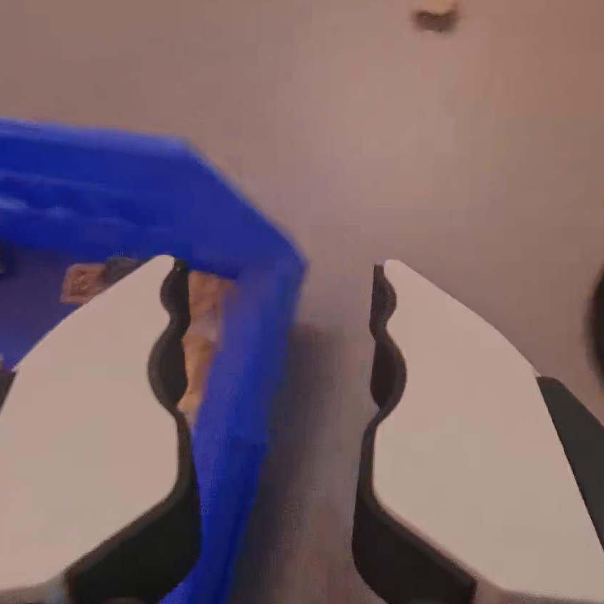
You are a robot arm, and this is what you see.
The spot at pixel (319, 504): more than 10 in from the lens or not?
no
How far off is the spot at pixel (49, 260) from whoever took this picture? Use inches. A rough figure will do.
11 in, roughly.
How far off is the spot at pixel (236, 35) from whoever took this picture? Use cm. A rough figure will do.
Roughly 28 cm.
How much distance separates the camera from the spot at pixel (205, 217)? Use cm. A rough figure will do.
Looks like 18 cm.
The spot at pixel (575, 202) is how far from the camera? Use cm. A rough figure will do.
21 cm.
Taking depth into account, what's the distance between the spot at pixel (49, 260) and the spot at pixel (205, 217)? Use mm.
I get 130 mm.
